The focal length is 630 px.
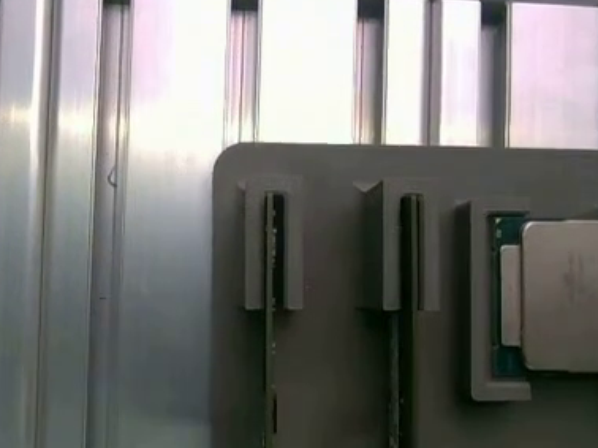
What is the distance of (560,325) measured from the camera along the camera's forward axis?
7.04 inches

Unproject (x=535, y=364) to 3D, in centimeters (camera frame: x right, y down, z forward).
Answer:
(6.6, 4.0, 17.7)

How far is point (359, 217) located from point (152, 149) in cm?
6.6

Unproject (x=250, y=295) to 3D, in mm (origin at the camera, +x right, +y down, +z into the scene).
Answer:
(-13, 19, 163)

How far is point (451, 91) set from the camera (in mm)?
206

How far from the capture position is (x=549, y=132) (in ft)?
0.680

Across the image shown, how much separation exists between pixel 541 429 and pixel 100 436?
0.437 ft

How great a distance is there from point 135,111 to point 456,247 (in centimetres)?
10.6

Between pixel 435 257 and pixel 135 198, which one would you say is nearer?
pixel 435 257

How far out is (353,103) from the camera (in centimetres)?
20.2

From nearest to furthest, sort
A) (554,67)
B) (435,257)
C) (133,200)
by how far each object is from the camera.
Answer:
(435,257)
(133,200)
(554,67)

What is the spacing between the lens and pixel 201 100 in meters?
0.195

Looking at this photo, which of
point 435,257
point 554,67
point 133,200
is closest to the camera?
point 435,257

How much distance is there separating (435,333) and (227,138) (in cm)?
8.7

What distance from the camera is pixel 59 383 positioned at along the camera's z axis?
18.0 cm

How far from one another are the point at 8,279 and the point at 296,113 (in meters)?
0.102

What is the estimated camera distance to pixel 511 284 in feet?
0.590

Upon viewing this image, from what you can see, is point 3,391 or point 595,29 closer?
point 3,391

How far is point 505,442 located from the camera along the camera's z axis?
0.186 meters

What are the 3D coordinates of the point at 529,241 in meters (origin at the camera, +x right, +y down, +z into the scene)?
(0.065, 0.005, 0.181)

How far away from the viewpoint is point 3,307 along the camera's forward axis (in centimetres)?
18.1

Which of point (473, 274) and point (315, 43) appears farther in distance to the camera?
point (315, 43)
